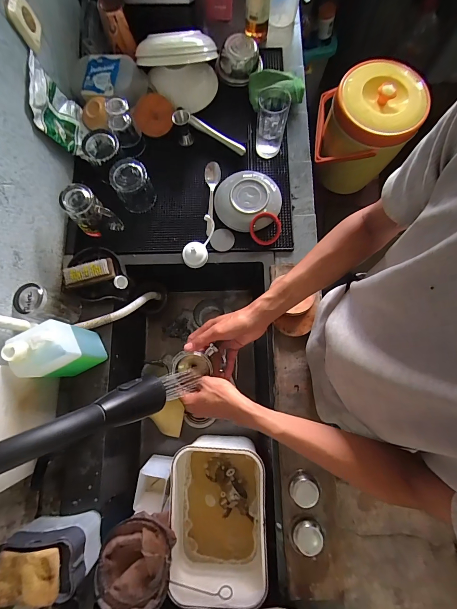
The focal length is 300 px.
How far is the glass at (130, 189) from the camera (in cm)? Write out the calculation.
Endpoints: (119, 160), (146, 213)
True size ~ 13.7 cm
Size in pixels = sqrt((146 - 119)**2 + (213 - 160)**2) = 59 px
Distance = focal length * true size / size in pixels = 300 * 13.7 / 59 = 69.7 cm
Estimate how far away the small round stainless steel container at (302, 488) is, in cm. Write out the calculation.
Endpoints: (302, 471), (302, 509)
True size ~ 7.4 cm
Size in pixels = 509 - 471 = 38 px
Distance = focal length * true size / size in pixels = 300 * 7.4 / 38 = 58.4 cm
